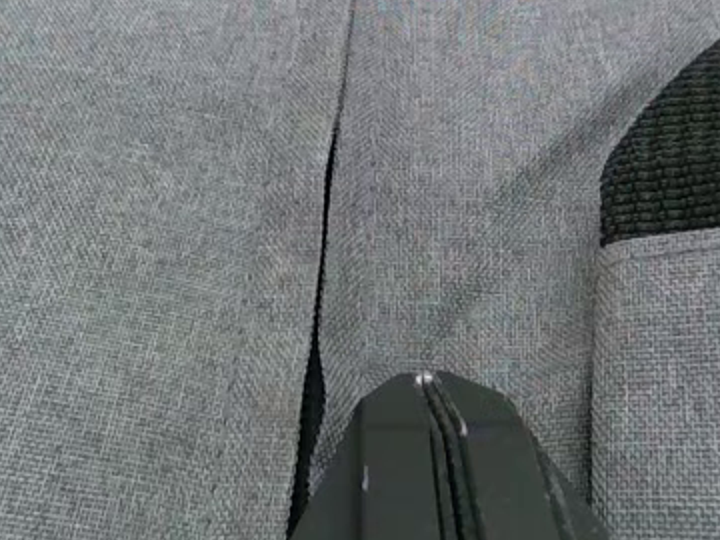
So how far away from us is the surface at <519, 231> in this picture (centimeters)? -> 11.2 cm
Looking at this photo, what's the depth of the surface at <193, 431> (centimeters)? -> 9.4 cm
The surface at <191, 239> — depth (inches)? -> 4.4 in
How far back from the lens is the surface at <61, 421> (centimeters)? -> 9.2 cm
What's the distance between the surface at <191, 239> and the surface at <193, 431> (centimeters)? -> 3.0 cm
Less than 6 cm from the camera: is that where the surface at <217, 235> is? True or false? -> false
